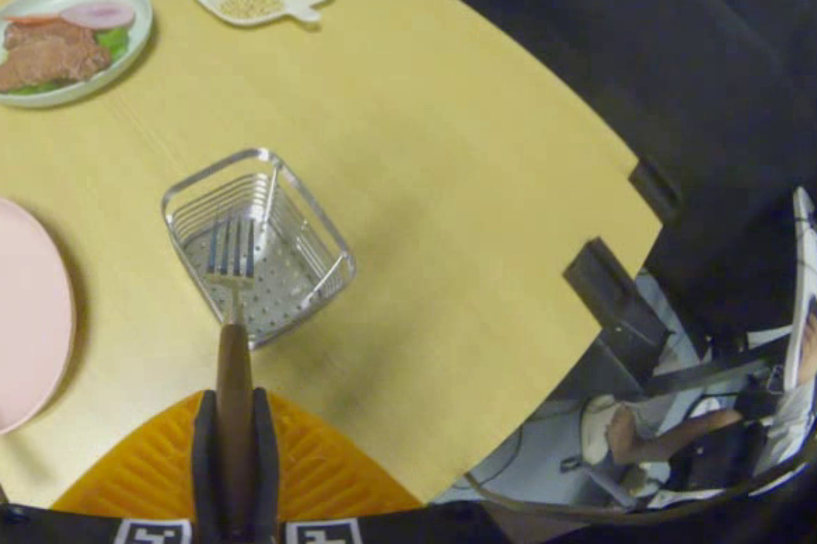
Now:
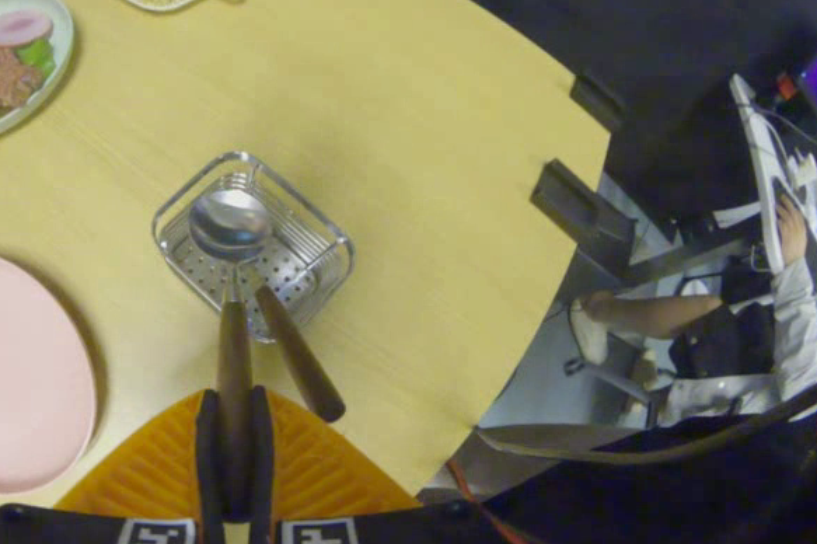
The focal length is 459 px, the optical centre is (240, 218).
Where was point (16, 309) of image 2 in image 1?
[21, 263]
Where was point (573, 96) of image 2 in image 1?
[632, 179]
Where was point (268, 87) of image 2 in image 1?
[324, 111]
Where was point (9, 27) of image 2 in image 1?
[95, 12]
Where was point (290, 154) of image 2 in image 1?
[329, 180]
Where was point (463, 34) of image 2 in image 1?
[529, 95]
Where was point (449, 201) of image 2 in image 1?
[476, 252]
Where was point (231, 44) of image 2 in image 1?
[300, 66]
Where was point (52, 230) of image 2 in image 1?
[80, 201]
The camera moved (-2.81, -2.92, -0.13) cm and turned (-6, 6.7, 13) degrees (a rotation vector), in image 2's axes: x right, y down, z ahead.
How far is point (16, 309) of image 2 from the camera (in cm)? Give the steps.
In image 1: (21, 263)
Lens distortion: too large to triangulate
Depth by eye ≈ 31.0 cm
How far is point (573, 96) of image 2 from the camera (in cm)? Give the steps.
In image 1: (632, 179)
Lens distortion: too large to triangulate
Depth by eye ≈ 44.2 cm
